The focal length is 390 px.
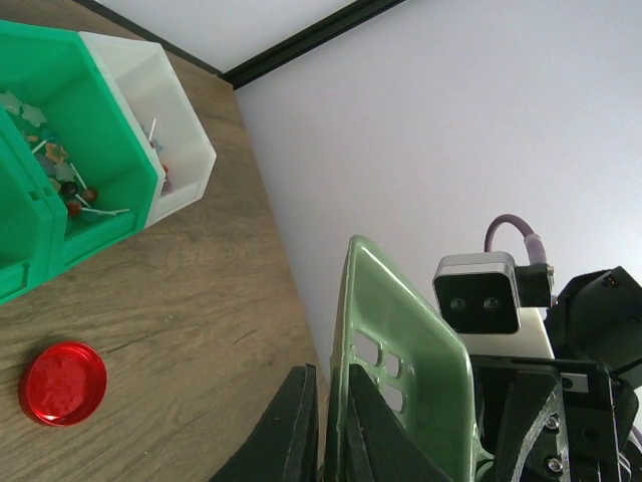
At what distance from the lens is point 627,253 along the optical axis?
0.63m

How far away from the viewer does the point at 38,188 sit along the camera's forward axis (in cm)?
26.7

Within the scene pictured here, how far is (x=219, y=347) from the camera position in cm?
50.5

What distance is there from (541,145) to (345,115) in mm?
352

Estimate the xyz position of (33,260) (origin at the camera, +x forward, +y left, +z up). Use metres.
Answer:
(0.279, 0.209, -0.012)

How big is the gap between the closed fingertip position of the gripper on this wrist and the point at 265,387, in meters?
0.51

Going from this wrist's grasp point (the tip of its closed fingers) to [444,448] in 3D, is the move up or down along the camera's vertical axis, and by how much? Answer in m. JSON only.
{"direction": "down", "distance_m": 0.036}

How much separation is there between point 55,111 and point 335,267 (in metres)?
0.53

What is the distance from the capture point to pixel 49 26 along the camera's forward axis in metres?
0.42

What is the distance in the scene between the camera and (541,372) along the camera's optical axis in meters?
0.20

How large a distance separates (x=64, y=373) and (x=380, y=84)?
2.184ft

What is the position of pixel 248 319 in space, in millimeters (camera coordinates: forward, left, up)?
(582, 114, -111)

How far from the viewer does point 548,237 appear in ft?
2.19

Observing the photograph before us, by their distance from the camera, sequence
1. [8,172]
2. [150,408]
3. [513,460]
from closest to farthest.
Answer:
[513,460], [8,172], [150,408]

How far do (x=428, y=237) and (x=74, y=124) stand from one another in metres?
0.57

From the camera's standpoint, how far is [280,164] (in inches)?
32.04

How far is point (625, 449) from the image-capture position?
0.27 m

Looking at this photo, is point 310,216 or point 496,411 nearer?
point 496,411

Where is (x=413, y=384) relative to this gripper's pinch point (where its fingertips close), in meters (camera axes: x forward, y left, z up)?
(0.045, -0.031, -0.015)

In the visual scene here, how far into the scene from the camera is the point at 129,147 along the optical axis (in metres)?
0.37

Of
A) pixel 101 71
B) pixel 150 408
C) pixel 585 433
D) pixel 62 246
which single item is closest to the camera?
pixel 585 433

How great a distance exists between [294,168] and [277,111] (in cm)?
12.3

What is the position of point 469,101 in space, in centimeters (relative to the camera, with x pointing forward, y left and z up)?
(69.1, -25.6, 25.2)

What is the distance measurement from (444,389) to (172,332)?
375 millimetres

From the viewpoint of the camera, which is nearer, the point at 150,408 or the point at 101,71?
the point at 101,71

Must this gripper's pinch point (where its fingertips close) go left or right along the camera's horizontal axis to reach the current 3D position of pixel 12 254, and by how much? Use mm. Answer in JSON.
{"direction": "left", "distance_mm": 227}

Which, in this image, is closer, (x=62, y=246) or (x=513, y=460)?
(x=513, y=460)
